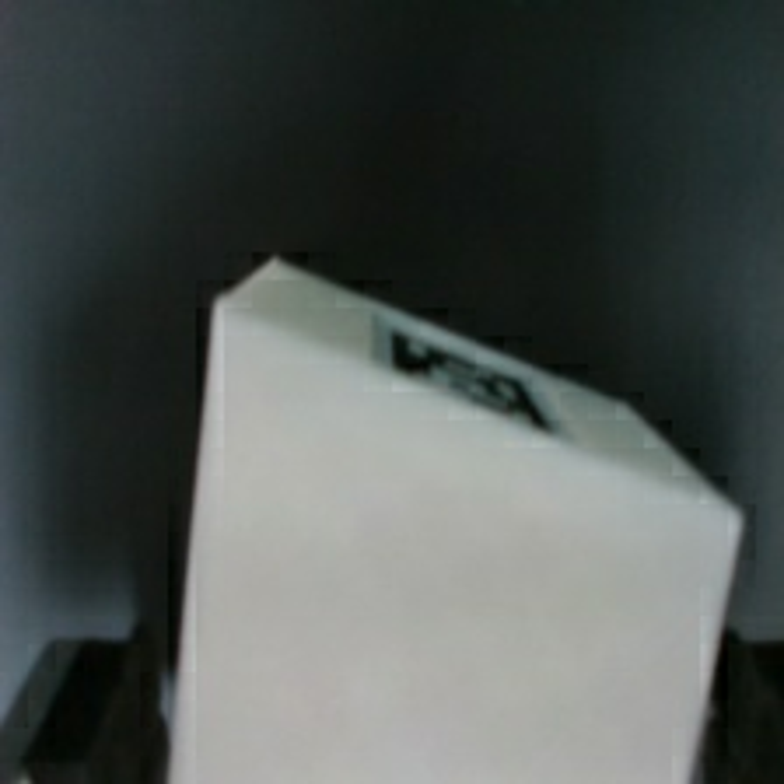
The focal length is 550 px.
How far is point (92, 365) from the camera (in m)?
0.09
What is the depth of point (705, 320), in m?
0.09
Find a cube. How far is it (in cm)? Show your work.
Pixel: (421, 526)
Opposite edges: (195, 518), (731, 571)
Size in the image = √((731 - 195)² + (571 - 518)²) = 539 px
Actual size ≈ 6.1 cm
Distance from the camera = focal length × actual size / size in the image = 550 × 6.1 / 539 = 6.2 cm
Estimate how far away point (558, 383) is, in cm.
8.7
